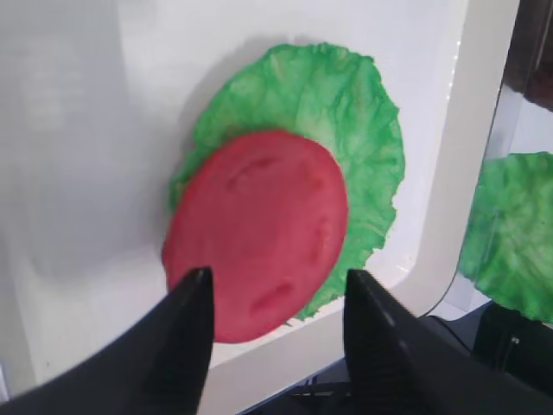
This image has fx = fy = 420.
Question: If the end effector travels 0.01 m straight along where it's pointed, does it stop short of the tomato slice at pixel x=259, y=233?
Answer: Yes.

